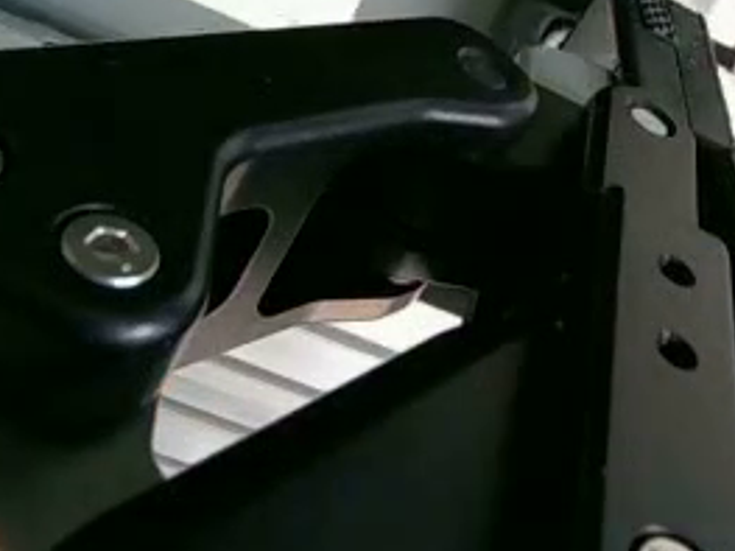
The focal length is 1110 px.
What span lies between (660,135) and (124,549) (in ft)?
0.240

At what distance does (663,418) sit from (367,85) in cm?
4.5

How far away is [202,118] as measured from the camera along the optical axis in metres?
0.094

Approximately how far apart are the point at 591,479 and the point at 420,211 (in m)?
0.048

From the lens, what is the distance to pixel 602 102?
4.72 inches

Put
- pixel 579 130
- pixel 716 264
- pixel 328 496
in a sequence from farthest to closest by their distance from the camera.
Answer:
pixel 579 130, pixel 716 264, pixel 328 496

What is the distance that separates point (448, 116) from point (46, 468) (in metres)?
0.049

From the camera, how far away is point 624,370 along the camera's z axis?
0.080 m

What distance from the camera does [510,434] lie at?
0.083 m

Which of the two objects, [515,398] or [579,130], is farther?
[579,130]

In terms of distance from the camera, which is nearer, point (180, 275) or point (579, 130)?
point (180, 275)

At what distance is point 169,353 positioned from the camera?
8.0 cm

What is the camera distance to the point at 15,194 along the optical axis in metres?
0.082

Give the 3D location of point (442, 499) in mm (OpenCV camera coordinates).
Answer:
(5, 15, 76)

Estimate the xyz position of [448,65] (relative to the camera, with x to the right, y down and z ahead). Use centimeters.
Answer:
(0.8, -2.2, 11.4)

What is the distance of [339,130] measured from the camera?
10.1 centimetres

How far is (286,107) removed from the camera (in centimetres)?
9.9

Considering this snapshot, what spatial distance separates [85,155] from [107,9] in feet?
0.523

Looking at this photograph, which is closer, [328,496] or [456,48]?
[328,496]

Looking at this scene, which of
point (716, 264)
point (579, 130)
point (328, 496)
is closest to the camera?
point (328, 496)

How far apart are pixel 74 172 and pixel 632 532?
0.154 feet

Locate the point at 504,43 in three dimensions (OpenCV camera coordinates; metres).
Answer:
(0.027, -0.045, 0.214)

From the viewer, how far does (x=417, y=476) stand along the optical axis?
7.7cm
